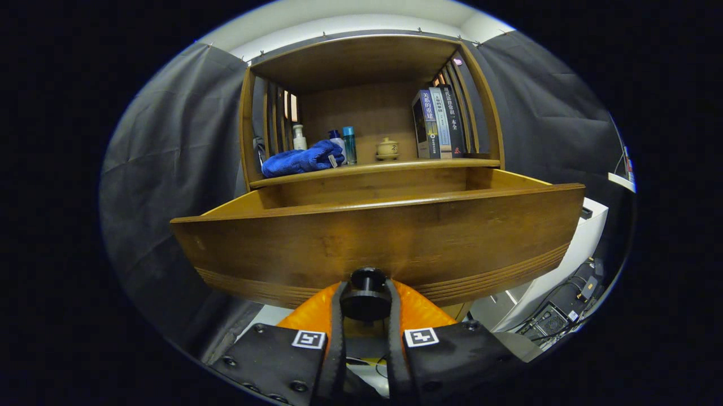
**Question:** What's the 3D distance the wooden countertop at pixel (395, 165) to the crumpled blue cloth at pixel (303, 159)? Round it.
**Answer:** The wooden countertop at pixel (395, 165) and the crumpled blue cloth at pixel (303, 159) sit about 20 centimetres from each other.

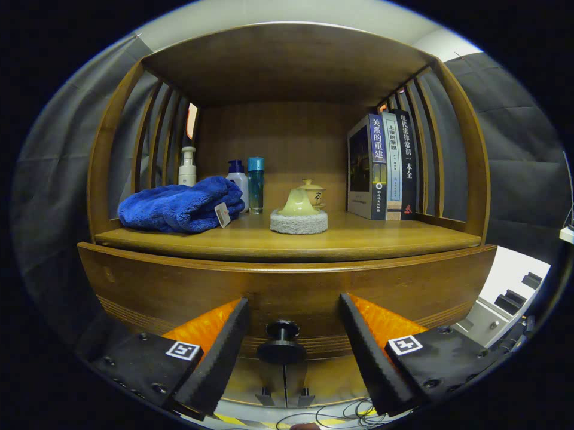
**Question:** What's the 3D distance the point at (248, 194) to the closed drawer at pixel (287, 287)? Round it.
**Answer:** The point at (248, 194) and the closed drawer at pixel (287, 287) sit about 35 centimetres from each other.

